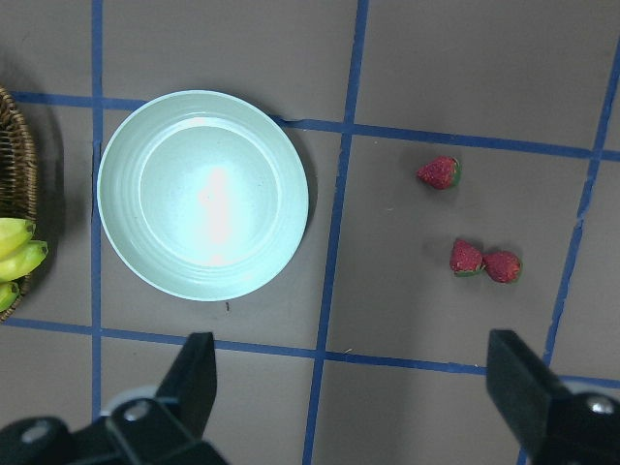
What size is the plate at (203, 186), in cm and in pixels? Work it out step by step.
Real size ≈ 19.8 cm
Edges: (202, 90), (202, 299)
Size in pixels = 299 - 90 = 209 px
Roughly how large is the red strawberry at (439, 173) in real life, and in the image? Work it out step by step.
Real size ≈ 3.4 cm
Edges: (426, 182), (459, 163)
Size in pixels = √((459 - 426)² + (182 - 163)²) = 38 px
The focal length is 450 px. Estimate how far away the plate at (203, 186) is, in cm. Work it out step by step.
Depth = focal length · real size / size in pixels = 450 · 19.8 / 209 = 42.6 cm
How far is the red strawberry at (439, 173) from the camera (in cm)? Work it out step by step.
Depth = focal length · real size / size in pixels = 450 · 3.4 / 38 = 40.3 cm
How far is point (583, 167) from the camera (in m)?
0.435
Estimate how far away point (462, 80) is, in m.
0.419
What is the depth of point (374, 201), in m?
0.445
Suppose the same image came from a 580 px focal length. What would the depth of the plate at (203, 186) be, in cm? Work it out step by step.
Depth = focal length · real size / size in pixels = 580 · 19.8 / 209 = 54.9 cm
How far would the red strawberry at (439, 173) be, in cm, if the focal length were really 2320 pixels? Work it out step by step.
Depth = focal length · real size / size in pixels = 2320 · 3.4 / 38 = 207.6 cm
